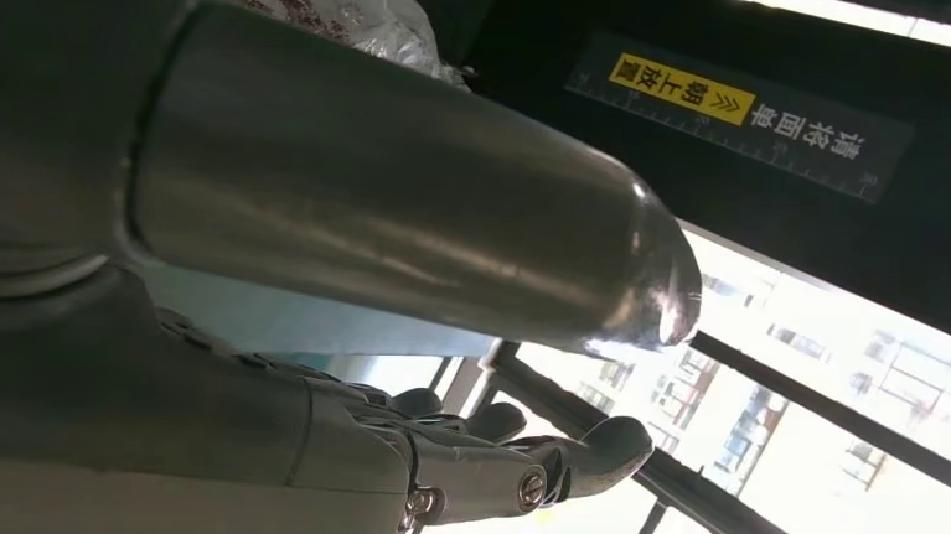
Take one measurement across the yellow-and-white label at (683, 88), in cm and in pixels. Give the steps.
Physical size ≈ 8.9 cm
Edge pixels: (615, 66), (749, 111)
Size in pixels = √((749 − 615)² + (111 − 66)²) = 141 px
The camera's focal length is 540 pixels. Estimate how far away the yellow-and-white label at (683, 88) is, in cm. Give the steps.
Distance = focal length × physical size ÷ size in pixels = 540 × 8.9 ÷ 141 = 34.1 cm
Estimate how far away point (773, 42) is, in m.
0.32
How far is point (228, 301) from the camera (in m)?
0.38
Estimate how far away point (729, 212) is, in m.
0.31
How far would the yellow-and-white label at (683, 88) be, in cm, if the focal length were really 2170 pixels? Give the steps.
Distance = focal length × physical size ÷ size in pixels = 2170 × 8.9 ÷ 141 = 137.0 cm
